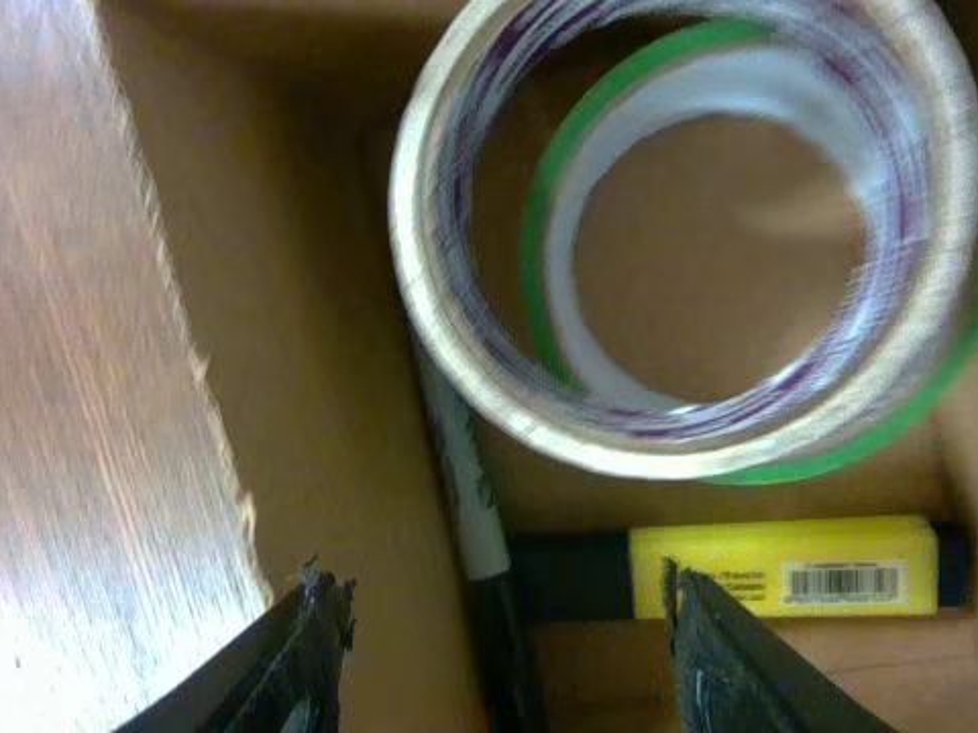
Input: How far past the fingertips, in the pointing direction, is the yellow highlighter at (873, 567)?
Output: about 2.3 inches
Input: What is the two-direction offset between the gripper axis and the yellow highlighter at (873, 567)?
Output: 3.6 inches right; 1.7 inches down
